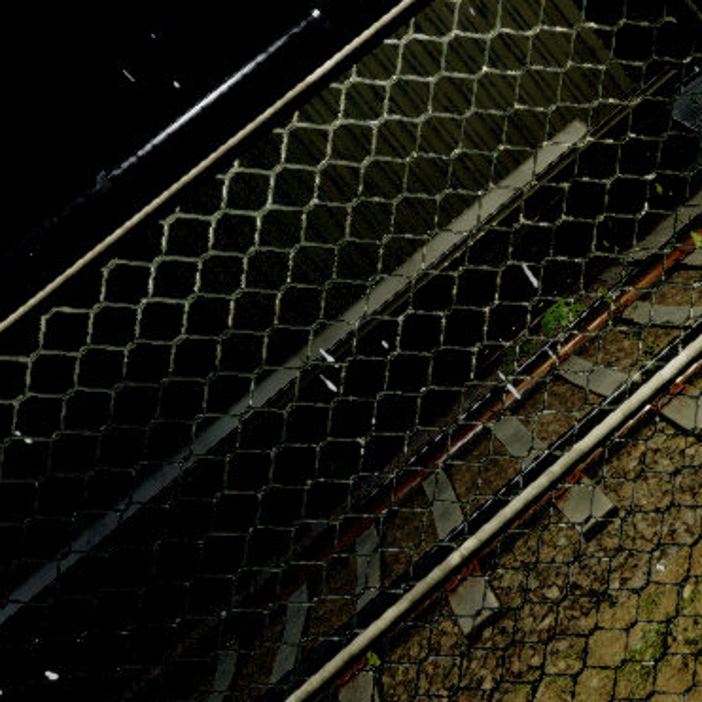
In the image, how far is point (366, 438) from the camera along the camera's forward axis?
4.66 ft

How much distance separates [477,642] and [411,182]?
18.7ft

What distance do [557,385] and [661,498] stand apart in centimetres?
244

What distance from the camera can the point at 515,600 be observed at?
3.08 m

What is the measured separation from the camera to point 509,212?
7223mm

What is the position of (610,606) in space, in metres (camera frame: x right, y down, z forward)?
(1.14, 1.12, 2.59)

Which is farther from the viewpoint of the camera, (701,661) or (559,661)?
(559,661)

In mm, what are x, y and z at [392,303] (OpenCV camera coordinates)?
(536, -589, 7391)

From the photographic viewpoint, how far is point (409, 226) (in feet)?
24.7

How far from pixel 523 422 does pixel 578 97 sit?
184 inches

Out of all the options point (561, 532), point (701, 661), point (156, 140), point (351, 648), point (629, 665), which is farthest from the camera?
point (156, 140)

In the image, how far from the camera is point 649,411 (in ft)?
11.0

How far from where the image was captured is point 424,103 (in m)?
7.40

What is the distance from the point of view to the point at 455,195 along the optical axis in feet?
24.6

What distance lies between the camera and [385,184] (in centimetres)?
752

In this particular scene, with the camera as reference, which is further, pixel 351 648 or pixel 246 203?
pixel 246 203

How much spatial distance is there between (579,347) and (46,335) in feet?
20.3

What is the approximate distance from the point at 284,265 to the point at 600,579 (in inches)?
224

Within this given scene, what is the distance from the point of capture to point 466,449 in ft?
18.4

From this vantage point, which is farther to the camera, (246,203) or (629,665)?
(246,203)

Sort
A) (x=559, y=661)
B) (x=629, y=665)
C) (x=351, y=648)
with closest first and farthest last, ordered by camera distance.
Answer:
(x=351, y=648) < (x=629, y=665) < (x=559, y=661)

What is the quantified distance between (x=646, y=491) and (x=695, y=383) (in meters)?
0.85

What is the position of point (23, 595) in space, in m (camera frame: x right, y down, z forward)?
(-3.77, 2.84, 7.92)
